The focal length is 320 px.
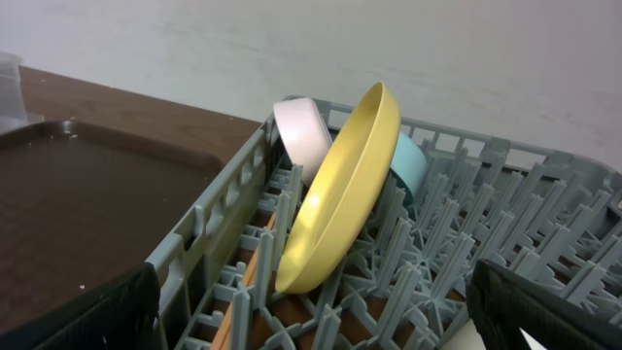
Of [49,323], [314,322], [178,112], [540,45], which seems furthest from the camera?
[178,112]

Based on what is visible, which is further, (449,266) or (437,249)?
(437,249)

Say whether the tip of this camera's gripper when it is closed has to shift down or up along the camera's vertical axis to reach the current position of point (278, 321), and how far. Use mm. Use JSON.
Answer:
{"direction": "down", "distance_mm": 89}

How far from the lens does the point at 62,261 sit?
27.7 cm

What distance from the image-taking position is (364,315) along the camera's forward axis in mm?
284

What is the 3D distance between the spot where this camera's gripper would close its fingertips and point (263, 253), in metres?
0.16

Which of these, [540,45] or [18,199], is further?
[540,45]

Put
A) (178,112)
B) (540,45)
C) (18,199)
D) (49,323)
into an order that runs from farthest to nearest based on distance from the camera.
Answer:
(178,112) → (540,45) → (18,199) → (49,323)

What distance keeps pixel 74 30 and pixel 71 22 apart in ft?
0.05

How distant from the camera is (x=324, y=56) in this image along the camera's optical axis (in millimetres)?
548

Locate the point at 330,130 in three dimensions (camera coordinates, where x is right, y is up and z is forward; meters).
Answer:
(0.037, 0.069, 0.510)

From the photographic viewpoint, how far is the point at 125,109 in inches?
22.82

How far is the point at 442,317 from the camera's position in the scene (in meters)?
0.30

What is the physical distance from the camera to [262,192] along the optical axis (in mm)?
415

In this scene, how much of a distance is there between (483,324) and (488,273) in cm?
1.5

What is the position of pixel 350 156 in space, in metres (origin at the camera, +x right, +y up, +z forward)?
(0.044, 0.018, 0.328)

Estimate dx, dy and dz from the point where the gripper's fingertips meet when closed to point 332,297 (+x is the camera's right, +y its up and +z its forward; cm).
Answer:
(2.1, -7.1, 17.5)

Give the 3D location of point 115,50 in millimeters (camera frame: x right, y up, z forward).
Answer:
(-386, 246, 625)

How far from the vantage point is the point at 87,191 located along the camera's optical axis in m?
0.36

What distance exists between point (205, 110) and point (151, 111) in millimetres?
100

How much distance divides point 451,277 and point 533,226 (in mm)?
221

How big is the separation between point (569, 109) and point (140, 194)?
0.65 meters

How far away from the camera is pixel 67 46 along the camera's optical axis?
643 mm

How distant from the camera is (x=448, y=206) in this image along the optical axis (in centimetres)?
32.7

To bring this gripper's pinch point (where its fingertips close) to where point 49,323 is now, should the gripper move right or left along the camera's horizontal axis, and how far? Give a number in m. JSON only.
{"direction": "left", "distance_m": 0.050}

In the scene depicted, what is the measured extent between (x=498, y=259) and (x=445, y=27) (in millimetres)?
353

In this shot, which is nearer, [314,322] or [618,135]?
[314,322]
